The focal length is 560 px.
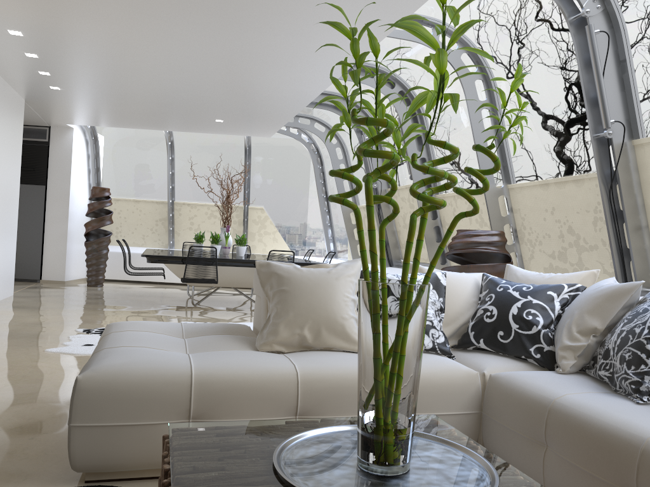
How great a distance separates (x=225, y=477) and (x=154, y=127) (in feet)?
30.4

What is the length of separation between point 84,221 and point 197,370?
385 inches

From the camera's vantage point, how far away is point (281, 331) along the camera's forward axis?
9.37 ft

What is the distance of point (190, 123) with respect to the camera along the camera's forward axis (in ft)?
30.7

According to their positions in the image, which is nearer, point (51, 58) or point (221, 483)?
point (221, 483)

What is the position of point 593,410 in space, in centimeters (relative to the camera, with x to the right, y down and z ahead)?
(102, 63, 213)

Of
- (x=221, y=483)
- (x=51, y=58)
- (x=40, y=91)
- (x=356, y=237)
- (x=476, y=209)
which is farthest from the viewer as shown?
(x=356, y=237)

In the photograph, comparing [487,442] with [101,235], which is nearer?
[487,442]

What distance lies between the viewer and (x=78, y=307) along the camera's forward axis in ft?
24.5

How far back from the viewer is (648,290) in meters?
4.20

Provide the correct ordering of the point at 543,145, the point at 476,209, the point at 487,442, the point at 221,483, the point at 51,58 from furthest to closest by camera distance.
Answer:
the point at 51,58, the point at 543,145, the point at 487,442, the point at 476,209, the point at 221,483

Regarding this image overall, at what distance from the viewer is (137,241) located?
11896mm

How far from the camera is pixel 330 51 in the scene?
5467mm

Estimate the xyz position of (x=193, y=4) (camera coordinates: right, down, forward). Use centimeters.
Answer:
(-106, -193, 455)

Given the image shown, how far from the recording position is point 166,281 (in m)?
11.5

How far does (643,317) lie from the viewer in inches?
93.1

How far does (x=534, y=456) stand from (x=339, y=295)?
46.3 inches

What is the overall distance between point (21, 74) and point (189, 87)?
205 centimetres

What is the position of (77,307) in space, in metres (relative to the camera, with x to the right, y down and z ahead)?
(-3.28, 0.85, 7.46)

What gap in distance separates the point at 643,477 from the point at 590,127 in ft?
9.78

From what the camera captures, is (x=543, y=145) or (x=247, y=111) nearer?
(x=543, y=145)

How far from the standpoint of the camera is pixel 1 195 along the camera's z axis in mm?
7444

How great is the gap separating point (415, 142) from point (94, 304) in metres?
4.88
